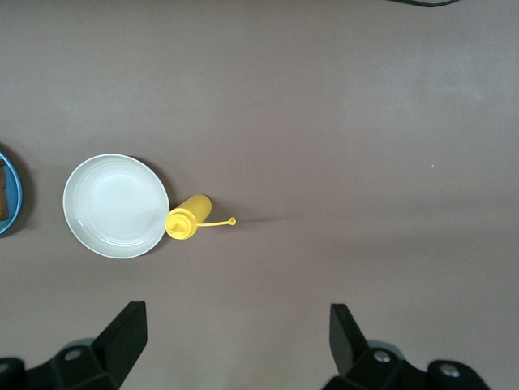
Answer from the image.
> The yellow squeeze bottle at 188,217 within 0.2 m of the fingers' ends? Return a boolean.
False
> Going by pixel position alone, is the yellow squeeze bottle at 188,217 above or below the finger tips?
Above
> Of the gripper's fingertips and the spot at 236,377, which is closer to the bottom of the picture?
The spot at 236,377
